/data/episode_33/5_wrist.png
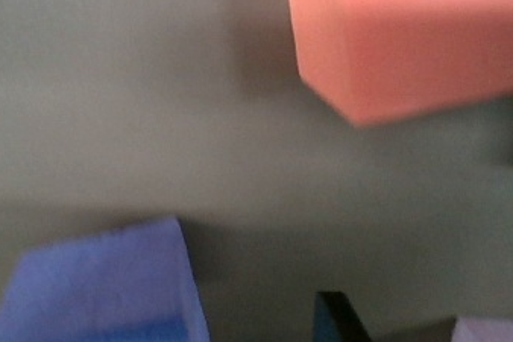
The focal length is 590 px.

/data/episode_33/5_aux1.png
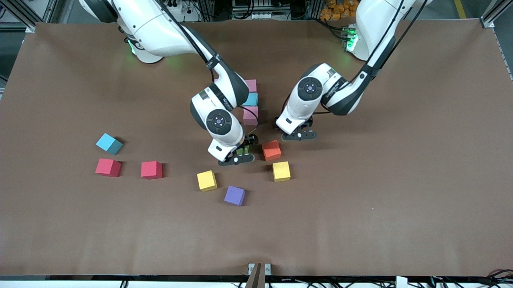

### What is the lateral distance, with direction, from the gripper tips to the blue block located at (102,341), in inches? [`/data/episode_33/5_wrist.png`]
0.4 left

